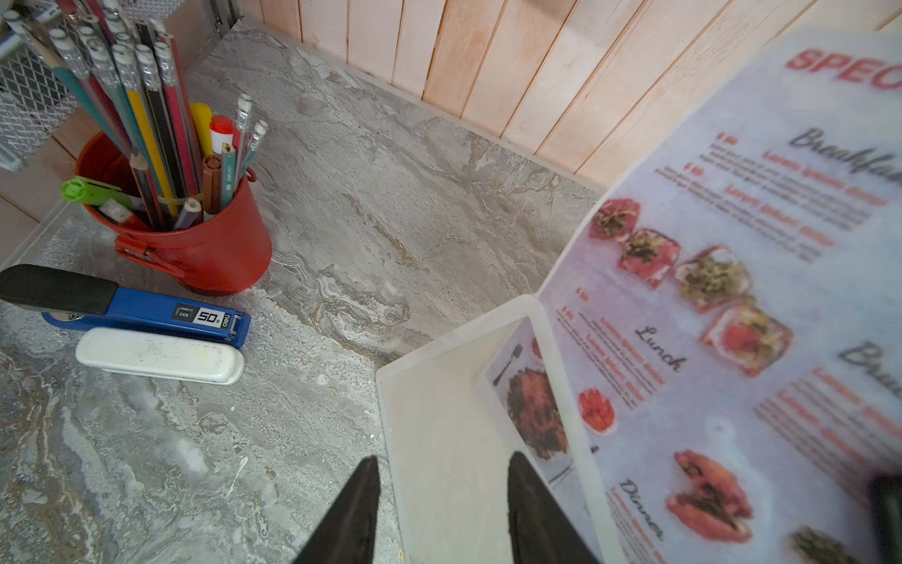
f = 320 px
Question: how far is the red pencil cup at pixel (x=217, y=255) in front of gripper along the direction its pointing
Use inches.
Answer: Around 6.7 inches.

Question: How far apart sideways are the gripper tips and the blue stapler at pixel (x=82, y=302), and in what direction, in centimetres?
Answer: Left by 26.5 centimetres.

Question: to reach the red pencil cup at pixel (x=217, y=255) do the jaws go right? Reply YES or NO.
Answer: NO.

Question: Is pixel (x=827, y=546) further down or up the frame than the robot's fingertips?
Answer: Down.

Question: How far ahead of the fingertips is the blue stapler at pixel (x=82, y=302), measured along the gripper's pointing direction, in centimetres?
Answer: Around 14.1 centimetres.

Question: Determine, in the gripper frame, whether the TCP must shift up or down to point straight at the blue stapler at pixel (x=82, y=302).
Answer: Down.

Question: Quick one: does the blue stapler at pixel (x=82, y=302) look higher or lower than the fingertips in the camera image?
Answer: Higher.

